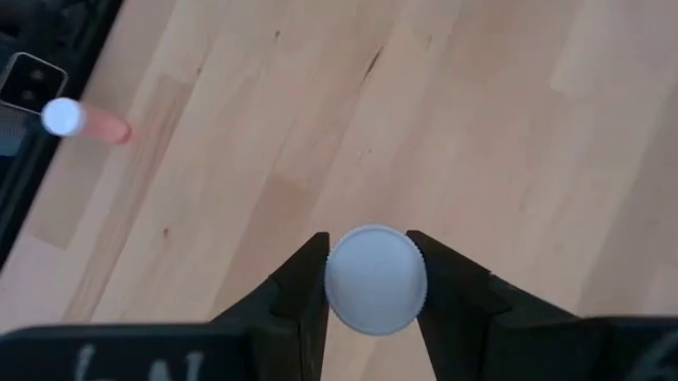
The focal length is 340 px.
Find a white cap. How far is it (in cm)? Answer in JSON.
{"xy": [375, 269], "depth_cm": 8.9}
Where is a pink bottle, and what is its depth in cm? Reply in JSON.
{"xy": [71, 118], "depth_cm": 24.2}
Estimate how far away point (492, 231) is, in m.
0.285
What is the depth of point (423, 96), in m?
0.291
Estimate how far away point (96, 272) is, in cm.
30.2
